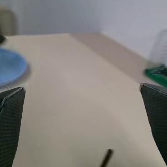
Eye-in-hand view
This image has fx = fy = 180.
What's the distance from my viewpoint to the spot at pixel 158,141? 8.8 centimeters.
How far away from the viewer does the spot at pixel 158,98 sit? 8.7 centimeters.
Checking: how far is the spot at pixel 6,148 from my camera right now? 7.0 centimeters.
